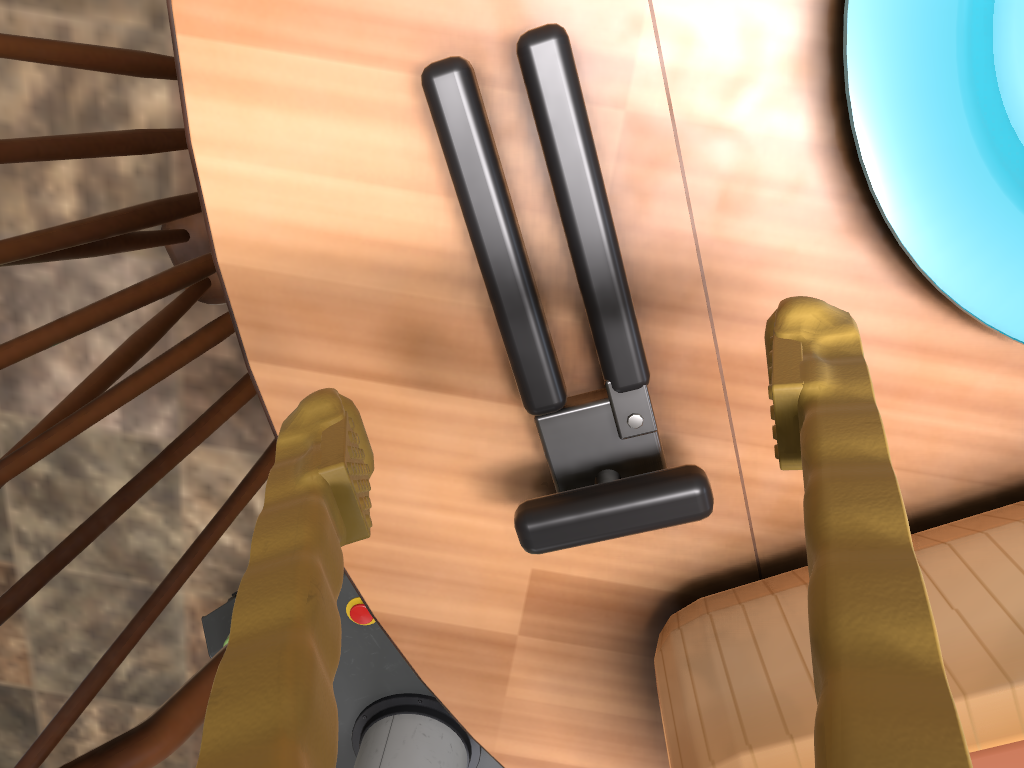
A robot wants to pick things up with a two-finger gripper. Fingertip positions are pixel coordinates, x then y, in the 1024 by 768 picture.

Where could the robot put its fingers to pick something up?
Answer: [[540, 410], [659, 538]]

